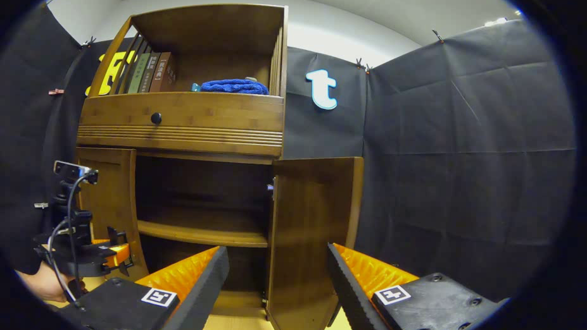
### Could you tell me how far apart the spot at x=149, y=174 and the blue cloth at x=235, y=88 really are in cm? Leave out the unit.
35.0

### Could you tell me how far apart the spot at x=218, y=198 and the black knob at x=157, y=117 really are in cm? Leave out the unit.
31.3

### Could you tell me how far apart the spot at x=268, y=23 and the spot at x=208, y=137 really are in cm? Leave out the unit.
34.6

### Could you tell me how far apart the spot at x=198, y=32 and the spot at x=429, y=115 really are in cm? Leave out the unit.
70.8

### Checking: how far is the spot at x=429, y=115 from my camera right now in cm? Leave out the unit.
52.0

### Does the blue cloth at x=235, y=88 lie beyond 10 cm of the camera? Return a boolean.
True

